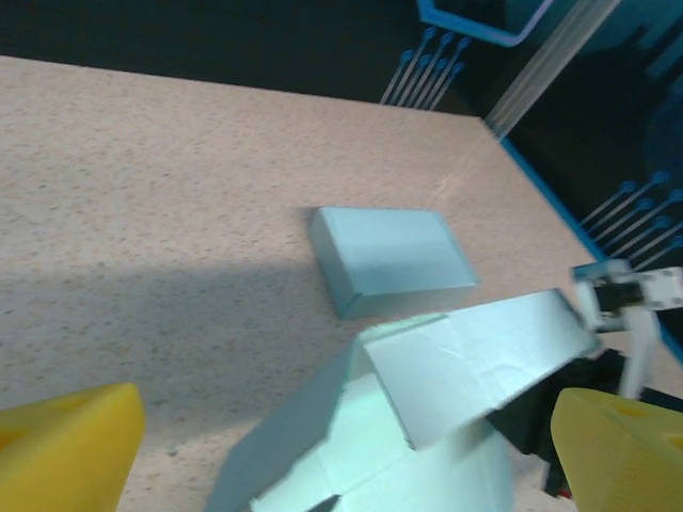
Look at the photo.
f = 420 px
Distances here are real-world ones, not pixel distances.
distance the spot at (326, 278) to the spot at (650, 448): 34.5 cm
more distant: the spot at (546, 297) or the spot at (326, 278): The spot at (326, 278)
the spot at (157, 198) depth (from camera): 38.5 cm
est. distance the spot at (528, 352) to the spot at (157, 198): 33.8 cm
viewer distance to the spot at (650, 448): 6.5 cm
